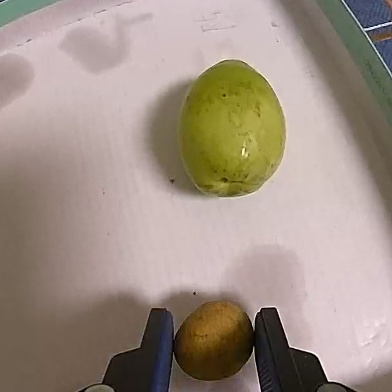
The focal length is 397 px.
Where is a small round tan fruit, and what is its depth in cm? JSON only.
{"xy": [215, 340], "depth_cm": 11.4}
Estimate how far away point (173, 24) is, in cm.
18.2
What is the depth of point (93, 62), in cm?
18.1
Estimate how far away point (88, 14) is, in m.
0.19
